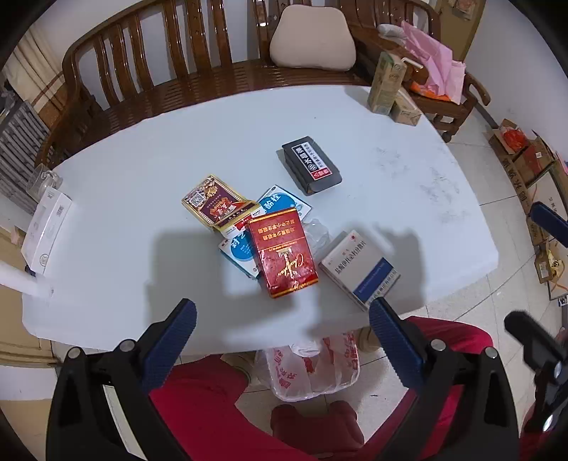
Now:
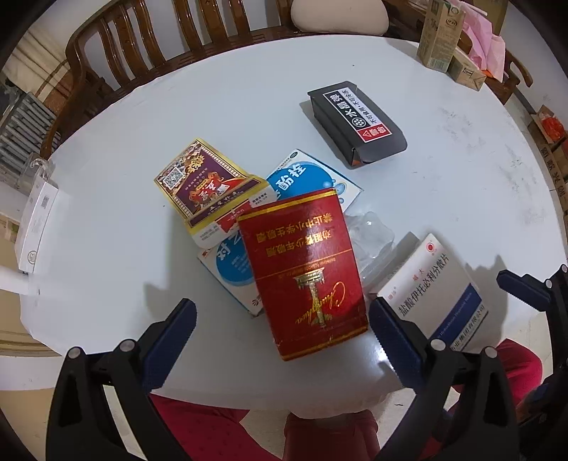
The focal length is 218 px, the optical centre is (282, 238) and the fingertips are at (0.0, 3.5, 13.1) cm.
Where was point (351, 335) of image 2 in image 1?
[308, 284]
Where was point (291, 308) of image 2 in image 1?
[276, 268]
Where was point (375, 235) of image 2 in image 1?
[317, 230]
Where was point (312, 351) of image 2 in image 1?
[288, 292]
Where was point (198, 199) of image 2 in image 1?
[216, 213]
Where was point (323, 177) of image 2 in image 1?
[290, 201]
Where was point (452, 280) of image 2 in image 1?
[369, 255]
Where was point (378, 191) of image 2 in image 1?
[322, 208]
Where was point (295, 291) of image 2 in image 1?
[277, 259]
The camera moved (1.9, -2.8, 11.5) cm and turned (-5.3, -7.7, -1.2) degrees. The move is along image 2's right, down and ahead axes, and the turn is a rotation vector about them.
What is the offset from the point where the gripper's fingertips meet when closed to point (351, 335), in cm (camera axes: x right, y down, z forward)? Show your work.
Same point in image 1: (308, 284)
Lens distortion: too large to triangulate
Estimated depth ≈ 11.3 cm
Right of the camera ≈ 4.0 cm
Down from the camera ≈ 5.7 cm
From the fingertips = (right, down, depth) − fingertips = (4.0, 5.7, 11.3) − (0.0, 3.5, 13.1) = (4.0, 2.2, -1.8) cm
Between the fingers? maybe
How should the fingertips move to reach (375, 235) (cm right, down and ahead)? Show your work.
Same point in image 1: (317, 230)
Lens distortion: too large to triangulate
Estimated depth ≈ 12.9 cm
Right of the camera ≈ 5.9 cm
Down from the camera ≈ -0.2 cm
From the fingertips = (right, down, depth) − fingertips = (5.9, -0.2, 12.9) − (0.0, 3.5, 13.1) = (5.9, -3.7, -0.2) cm
Between the fingers? no
